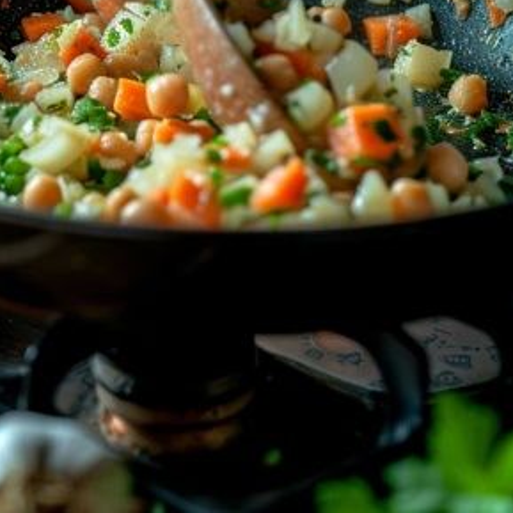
measured depth of the diced carrot at (368, 132) (mm): 858
farthest of the point at (247, 87) and the point at (63, 235): point at (247, 87)
the point at (510, 149) distance from viewpoint (mm): 980
3D dist the point at (510, 149) to the diced carrot at (368, 132) (mm): 138
